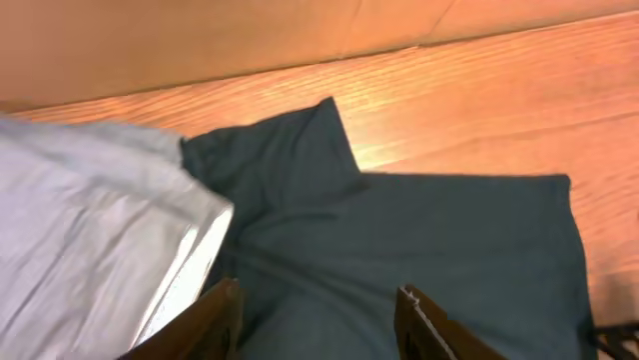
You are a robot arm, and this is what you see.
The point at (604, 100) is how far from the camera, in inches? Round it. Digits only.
21
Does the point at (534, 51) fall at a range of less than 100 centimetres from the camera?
Yes
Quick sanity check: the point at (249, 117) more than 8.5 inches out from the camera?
Yes
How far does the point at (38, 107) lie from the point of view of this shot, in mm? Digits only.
384
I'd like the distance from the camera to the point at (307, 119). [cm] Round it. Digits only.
44
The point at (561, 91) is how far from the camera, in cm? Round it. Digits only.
51
